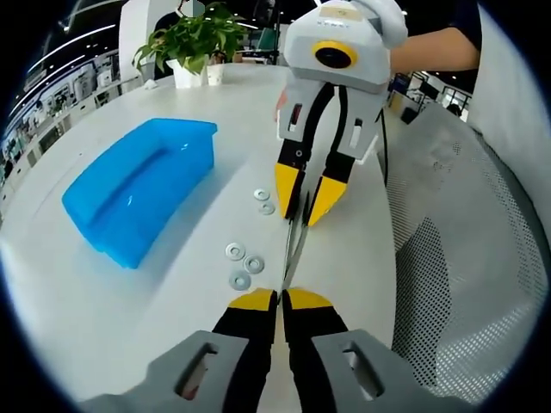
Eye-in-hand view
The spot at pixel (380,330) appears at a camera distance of 10.5 cm.
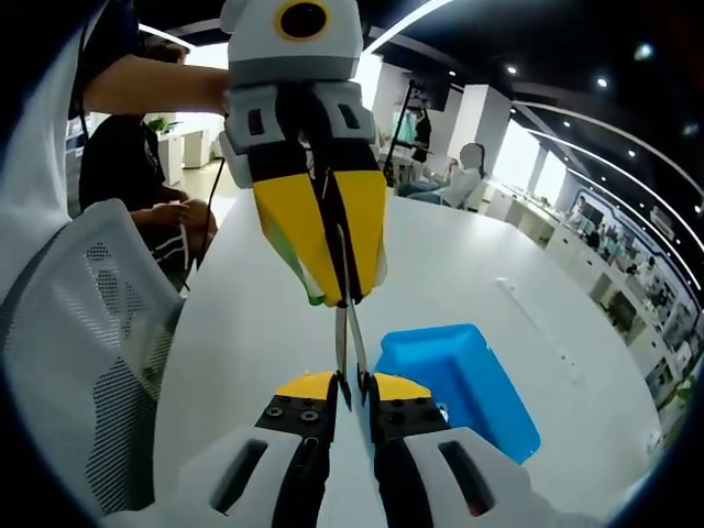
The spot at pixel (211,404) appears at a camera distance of 15.3 cm.
